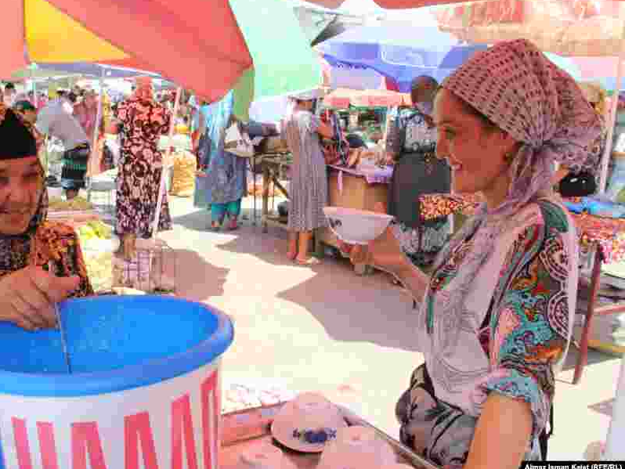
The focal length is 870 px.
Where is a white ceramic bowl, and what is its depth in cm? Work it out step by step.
Position in the image: (308, 423)
Endpoints: (271, 431), (342, 415)
Apparent size = √((342 - 271)² + (431 - 415)²) = 73 px
Real size ≈ 15.7 cm
Distance from the camera = focal length · real size / apparent size = 870 · 15.7 / 73 = 187.1 cm
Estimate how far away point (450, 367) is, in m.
1.79
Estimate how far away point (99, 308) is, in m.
1.46
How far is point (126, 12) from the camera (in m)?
2.76
